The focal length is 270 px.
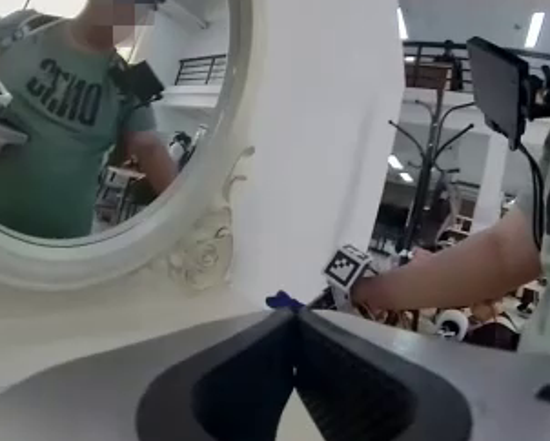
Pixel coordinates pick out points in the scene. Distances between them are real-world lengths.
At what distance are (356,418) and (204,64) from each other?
531 millimetres

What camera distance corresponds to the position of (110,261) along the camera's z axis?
372 mm

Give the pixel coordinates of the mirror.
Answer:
[64, 57]

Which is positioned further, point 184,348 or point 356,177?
point 356,177

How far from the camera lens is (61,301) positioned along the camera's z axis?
32.8 cm

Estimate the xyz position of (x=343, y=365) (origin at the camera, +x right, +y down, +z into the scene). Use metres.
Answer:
(0.021, 0.047, 0.083)

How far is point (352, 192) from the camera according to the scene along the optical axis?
1.21 metres

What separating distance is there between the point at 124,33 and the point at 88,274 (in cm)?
34.9

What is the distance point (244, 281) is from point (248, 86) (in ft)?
1.49

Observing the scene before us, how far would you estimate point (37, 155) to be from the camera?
0.947ft

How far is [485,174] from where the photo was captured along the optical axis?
281.9cm

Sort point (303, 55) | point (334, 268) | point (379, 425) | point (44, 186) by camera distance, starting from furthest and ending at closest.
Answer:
point (303, 55) > point (334, 268) > point (44, 186) > point (379, 425)

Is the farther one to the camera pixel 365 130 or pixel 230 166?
pixel 365 130

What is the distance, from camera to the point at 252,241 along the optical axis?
0.66 m

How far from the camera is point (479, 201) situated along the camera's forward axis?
9.447ft

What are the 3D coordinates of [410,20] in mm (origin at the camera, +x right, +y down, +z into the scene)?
(2806, -4062, 4353)

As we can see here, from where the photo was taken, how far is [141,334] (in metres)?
0.39

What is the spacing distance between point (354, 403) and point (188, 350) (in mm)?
54
